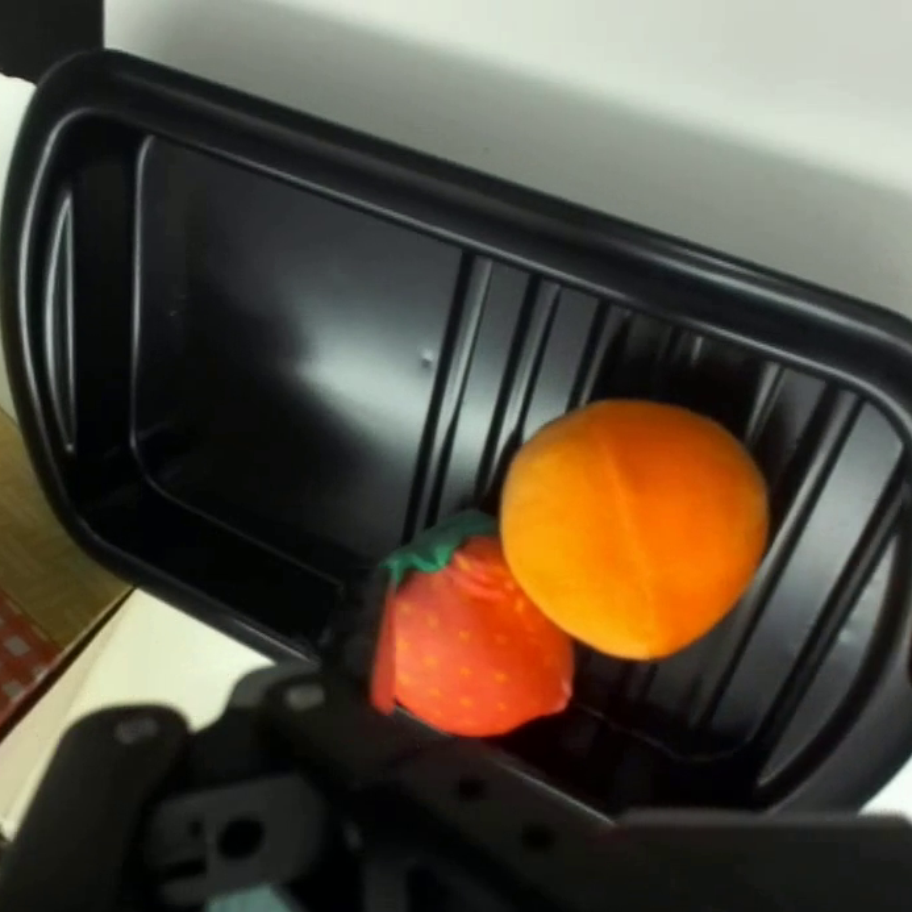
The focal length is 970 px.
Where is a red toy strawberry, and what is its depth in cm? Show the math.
Position in the image: (479, 637)
Edges: (405, 549), (519, 724)
Size in pixels = sqrt((519 - 405)**2 + (724 - 549)**2) = 209 px
Physical size ~ 4.9 cm
Depth = focal length * physical size / size in pixels = 970 * 4.9 / 209 = 22.7 cm
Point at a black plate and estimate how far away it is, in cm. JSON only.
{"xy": [275, 330], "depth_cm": 26.5}
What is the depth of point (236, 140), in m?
0.206
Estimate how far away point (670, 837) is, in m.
0.093
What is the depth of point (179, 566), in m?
0.291
